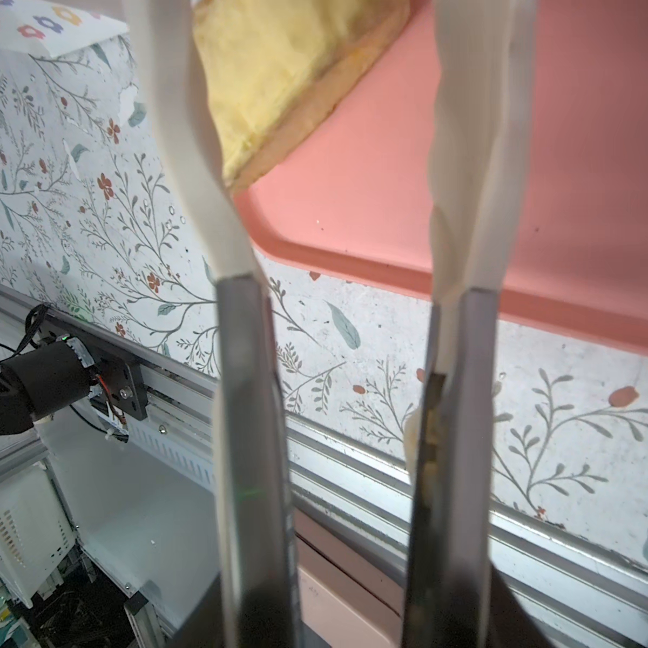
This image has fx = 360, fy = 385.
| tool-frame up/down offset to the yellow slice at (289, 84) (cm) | up: 10 |
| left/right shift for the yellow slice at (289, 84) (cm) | left: 2 |
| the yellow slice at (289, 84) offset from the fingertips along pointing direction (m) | 0.07 |
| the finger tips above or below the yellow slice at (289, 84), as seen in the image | below |
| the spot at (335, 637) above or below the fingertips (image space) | below |
